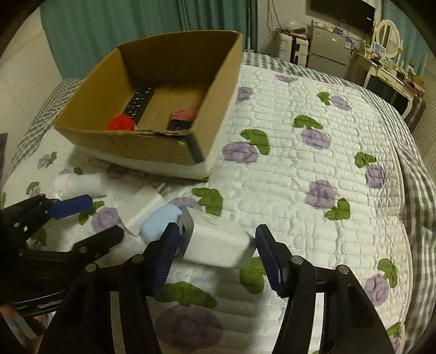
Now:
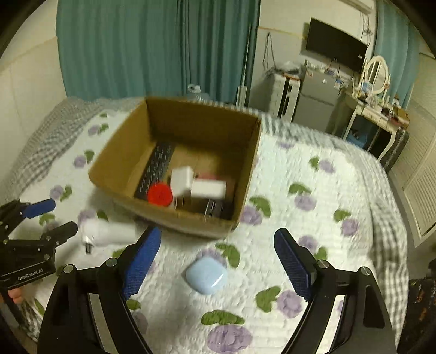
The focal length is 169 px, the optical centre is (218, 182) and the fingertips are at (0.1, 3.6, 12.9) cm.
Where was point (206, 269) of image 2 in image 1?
[159, 217]
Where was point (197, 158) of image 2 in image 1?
[178, 95]
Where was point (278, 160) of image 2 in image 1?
[277, 92]
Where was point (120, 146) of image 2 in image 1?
[91, 93]
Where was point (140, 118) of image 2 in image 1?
[114, 65]
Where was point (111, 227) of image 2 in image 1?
[78, 178]
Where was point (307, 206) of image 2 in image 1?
[319, 143]
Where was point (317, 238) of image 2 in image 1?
[334, 187]
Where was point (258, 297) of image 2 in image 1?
[244, 267]
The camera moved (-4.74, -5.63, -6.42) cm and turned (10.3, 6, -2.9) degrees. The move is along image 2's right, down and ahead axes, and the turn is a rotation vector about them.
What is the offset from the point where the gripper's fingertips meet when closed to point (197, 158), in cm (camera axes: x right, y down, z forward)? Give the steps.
Same point in image 1: (178, 95)
Lens distortion: too large to triangulate
Depth by eye ≈ 33.7 cm
Right of the camera ≈ -4.2 cm
Down from the camera ≈ -5.0 cm
Offset = (right, down, depth) − fingertips = (-4.2, -5.0, 33.7) − (0.1, 3.6, 12.9) = (-4.3, -8.6, 20.8) cm
If I closed now, would that point be between the fingertips? no
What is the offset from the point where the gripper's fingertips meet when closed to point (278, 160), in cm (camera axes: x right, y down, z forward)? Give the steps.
Same point in image 1: (277, 92)
Lens distortion: too large to triangulate
Depth by eye ≈ 34.9 cm
Right of the camera ≈ 13.1 cm
Down from the camera ≈ -4.9 cm
Offset = (right, down, depth) − fingertips = (13.1, -4.9, 34.9) − (0.1, 3.6, 12.9) = (13.0, -8.5, 22.0) cm
If I closed now, would that point be between the fingertips? no
